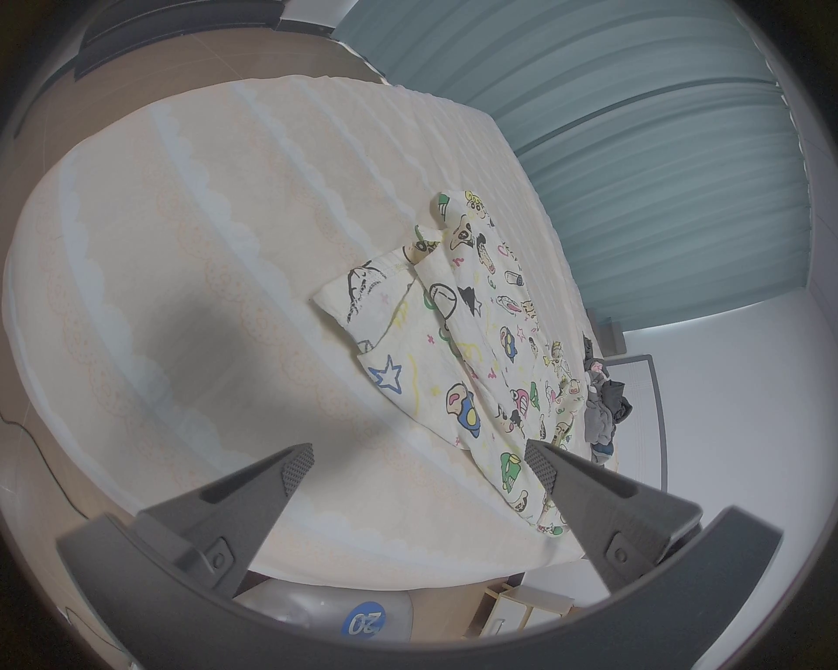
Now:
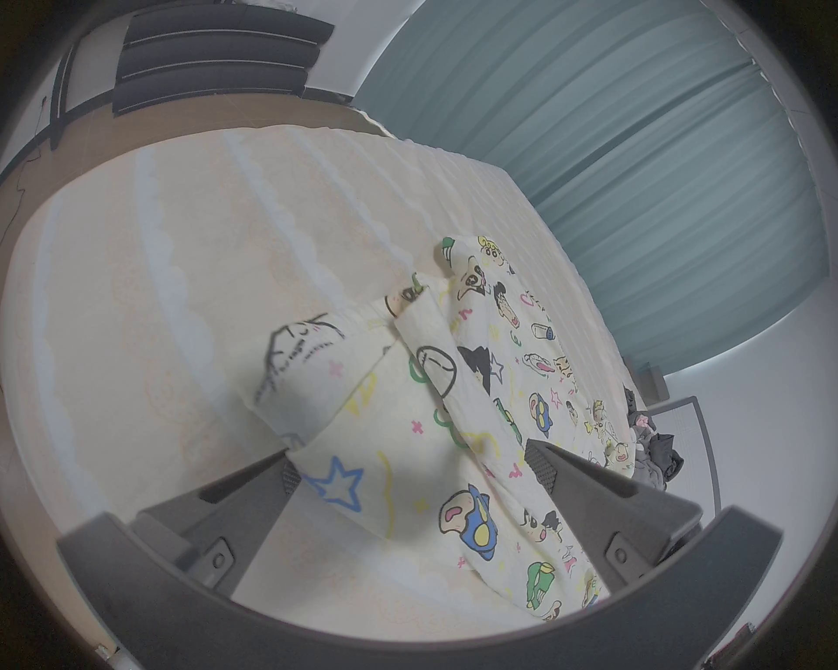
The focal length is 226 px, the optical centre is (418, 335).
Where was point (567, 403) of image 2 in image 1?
[530, 339]
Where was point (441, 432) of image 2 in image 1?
[443, 344]
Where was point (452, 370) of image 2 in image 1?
[454, 300]
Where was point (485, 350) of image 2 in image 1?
[472, 289]
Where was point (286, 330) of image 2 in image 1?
[353, 273]
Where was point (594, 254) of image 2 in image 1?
[570, 209]
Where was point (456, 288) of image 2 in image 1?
[449, 239]
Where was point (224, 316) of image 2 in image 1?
[290, 263]
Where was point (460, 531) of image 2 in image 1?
[457, 414]
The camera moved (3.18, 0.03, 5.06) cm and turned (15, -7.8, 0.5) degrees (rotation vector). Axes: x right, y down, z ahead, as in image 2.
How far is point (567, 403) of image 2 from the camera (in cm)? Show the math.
In image 1: (530, 339)
Lens distortion: too large to triangulate
Depth by eye ≈ 25.9 cm
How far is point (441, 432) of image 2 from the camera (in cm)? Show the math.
In image 1: (443, 344)
Lens distortion: small
With the camera's turn undone = (443, 344) rotated by (-15, 7.8, -0.5) degrees = (477, 406)
Disparity in x = 477 - 441 = 36 px
Pixels from centre = 477 - 418 = 59 px
Depth = (focal length × move right - pixels from centre × move ahead) / disparity = (226 × 3.18 - 59 × 5.06) / 36 = (718.68 - 298.54) / 36 = 420.14 / 36 = 11.7 cm
